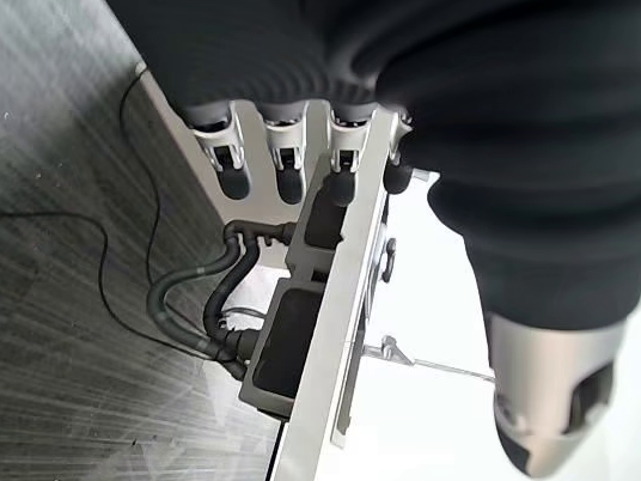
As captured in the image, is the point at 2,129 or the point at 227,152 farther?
the point at 2,129

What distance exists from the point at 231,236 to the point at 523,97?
0.962 m

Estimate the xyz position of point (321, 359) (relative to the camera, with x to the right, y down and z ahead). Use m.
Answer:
(0.000, 0.191, 0.587)

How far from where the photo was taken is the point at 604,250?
0.163 feet

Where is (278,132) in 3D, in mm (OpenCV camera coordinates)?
(-18, -44, 159)

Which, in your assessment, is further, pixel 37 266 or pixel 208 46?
pixel 37 266

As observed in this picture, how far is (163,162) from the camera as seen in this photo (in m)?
1.126

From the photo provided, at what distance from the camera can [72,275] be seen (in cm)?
87.4

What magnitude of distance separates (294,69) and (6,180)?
83.1 centimetres

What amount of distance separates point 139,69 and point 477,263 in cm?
111.2

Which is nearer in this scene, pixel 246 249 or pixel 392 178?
pixel 392 178

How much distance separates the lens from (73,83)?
80.5cm

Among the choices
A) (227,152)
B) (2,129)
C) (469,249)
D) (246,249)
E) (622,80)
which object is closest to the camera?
(622,80)

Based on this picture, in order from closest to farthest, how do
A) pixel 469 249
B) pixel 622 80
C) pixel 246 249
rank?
pixel 622 80 → pixel 469 249 → pixel 246 249

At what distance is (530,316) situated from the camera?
58 millimetres

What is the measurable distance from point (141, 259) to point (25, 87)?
50.7 centimetres

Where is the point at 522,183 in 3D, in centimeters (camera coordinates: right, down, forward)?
(2.8, -0.8, 5.2)

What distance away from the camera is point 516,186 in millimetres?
53

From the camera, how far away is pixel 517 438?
5.9 cm

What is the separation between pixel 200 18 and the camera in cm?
7.3

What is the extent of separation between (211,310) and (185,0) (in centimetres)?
83.5

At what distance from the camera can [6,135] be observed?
694mm
